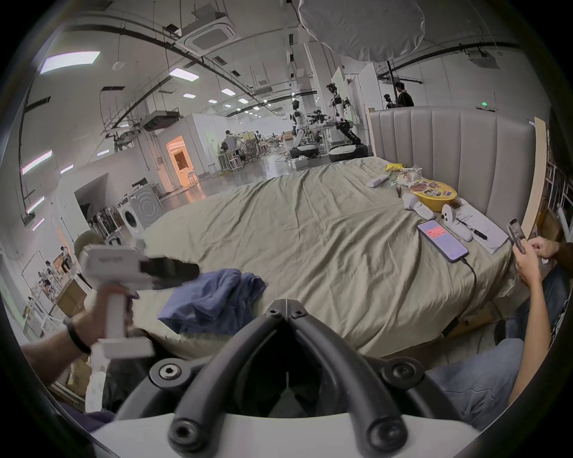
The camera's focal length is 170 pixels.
How much further from the lens than point 420,236 is point 374,139? A rough figure will do. Reply in plain English.
The front-to-back separation from point 420,236 back to point 374,139 is 65 cm.
How much further from the lens than point 140,219 is point 247,96? A rough figure will do. Reply in plain English.
The front-to-back separation from point 140,219 back to point 247,96 is 385 cm.
How much further from the lens than point 275,286 is point 305,165? A rough figure will do. Reply in plain English.
The front-to-back separation from point 275,286 back to point 305,165 is 314 cm.
Check: point 269,233 nearer than 100 cm to camera? Write 1 for yes and 0 for no.
1
How far from point 269,233 is point 420,236? A rough figure will do. Reply in plain English.
The direct distance between point 420,236 and point 269,233 works out to 46 cm.
Measure how far point 140,219 and point 305,165 are from each other. A rough figure will do. Reply in plain English.
Between point 140,219 and point 305,165, the distance is 335 cm.
